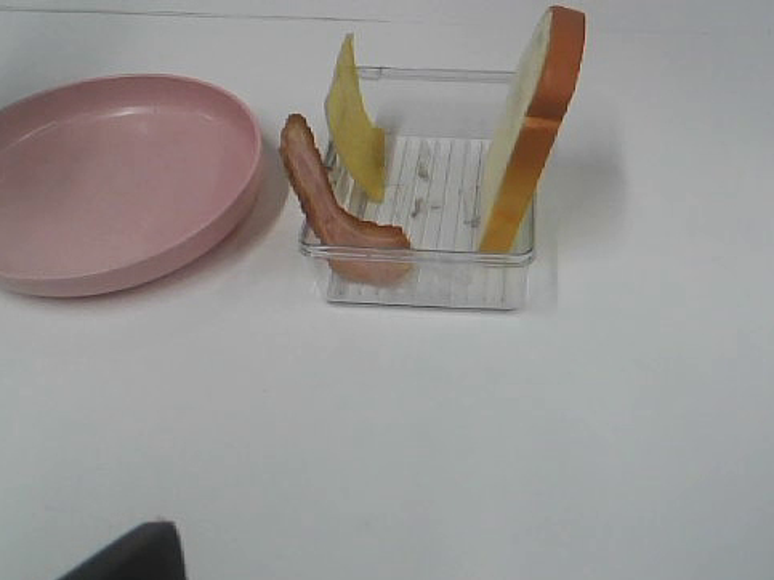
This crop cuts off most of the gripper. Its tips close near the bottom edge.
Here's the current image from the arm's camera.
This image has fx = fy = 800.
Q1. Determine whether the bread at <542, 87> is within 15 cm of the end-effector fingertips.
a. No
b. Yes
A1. a. No

